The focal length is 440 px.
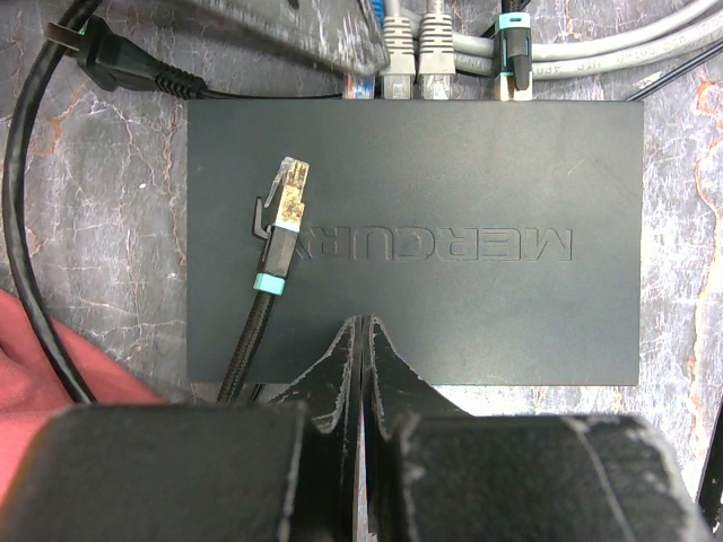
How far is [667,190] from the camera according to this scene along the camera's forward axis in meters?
0.18

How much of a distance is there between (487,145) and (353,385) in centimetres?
9.9

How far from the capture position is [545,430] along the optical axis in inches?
1.31

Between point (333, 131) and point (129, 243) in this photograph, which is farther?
point (129, 243)

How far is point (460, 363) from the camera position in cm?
15.2

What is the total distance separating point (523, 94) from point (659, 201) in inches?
3.02

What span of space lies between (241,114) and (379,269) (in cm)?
7.1

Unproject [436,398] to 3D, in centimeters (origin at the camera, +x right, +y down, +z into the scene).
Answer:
(1.3, 2.4, 8.4)

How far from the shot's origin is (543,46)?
0.18 meters

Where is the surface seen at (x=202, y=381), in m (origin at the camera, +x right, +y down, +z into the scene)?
(-0.057, 0.038, 0.153)

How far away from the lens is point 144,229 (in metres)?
0.18

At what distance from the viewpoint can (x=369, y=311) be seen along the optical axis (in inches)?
5.98

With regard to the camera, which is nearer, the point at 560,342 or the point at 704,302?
the point at 560,342

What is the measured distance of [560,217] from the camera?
0.15 metres

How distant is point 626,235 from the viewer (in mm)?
151

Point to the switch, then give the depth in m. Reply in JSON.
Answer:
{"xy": [452, 237], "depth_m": 0.152}

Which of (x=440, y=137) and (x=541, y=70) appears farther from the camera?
(x=541, y=70)

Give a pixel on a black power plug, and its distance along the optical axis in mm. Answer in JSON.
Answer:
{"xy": [107, 62], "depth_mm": 170}

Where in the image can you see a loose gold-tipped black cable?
[285,198]
